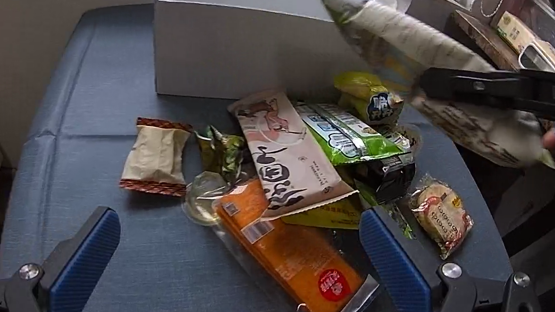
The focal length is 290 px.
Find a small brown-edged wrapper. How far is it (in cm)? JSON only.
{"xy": [155, 156], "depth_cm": 25.4}
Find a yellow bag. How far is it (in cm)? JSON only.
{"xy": [371, 95], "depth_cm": 29.2}
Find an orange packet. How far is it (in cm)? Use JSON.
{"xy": [290, 256], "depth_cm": 19.5}
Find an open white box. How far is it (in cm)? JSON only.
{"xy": [243, 48], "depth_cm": 29.9}
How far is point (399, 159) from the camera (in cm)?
25.9
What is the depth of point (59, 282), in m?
0.06
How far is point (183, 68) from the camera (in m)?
0.31
